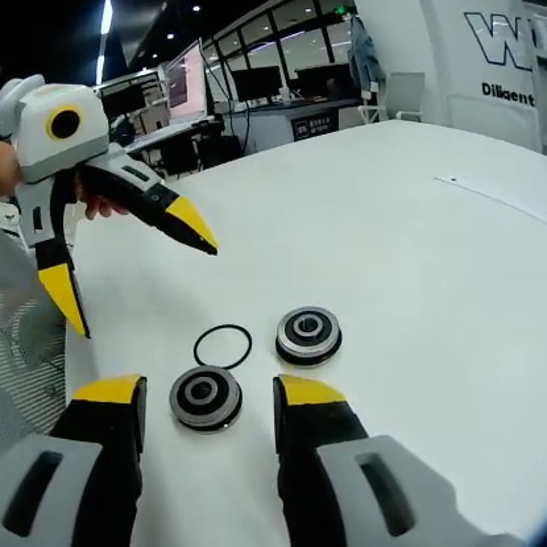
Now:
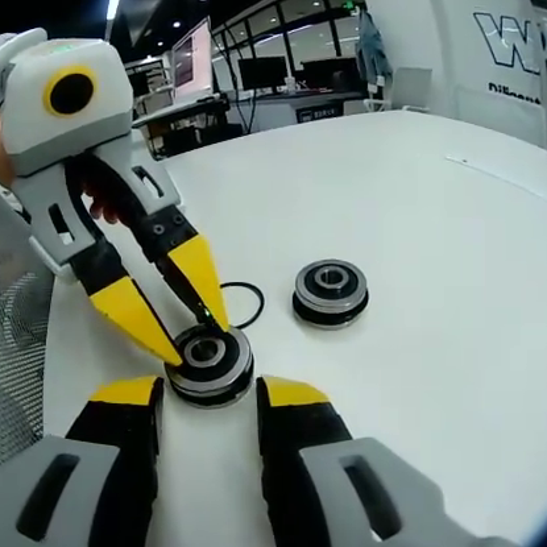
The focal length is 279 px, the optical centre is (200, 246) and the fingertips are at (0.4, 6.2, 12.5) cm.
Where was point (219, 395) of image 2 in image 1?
[215, 424]
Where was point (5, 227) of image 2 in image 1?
[7, 256]
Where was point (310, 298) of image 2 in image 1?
[289, 346]
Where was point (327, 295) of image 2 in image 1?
[304, 342]
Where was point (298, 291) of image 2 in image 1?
[279, 338]
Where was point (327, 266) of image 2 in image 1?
[305, 314]
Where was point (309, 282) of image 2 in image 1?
[288, 330]
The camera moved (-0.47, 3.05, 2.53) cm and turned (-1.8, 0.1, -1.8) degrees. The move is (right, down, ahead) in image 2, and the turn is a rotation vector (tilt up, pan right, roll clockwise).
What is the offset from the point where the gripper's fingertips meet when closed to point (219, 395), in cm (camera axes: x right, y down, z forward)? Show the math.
Same point in image 1: (215, 424)
Lens distortion: too large to triangulate
Depth ≈ 11.0 cm
Right of the camera ≈ 0.8 cm
Down from the camera ≈ 6.5 cm
Offset = (right, down, depth) − fingertips = (0.8, 6.5, 11.0) − (0.4, 6.2, 12.5) = (0.4, 0.3, -1.5) cm
Between the fingers? yes
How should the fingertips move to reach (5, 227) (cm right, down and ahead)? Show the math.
Same point in image 1: (7, 256)
Lens distortion: too large to triangulate
Depth ≈ 25.5 cm
Right of the camera ≈ -21.6 cm
Down from the camera ≈ -2.1 cm
Offset = (right, down, depth) − fingertips = (-21.6, -2.1, 25.5) − (0.4, 6.2, 12.5) = (-22.0, -8.3, 13.0) cm
Between the fingers? no
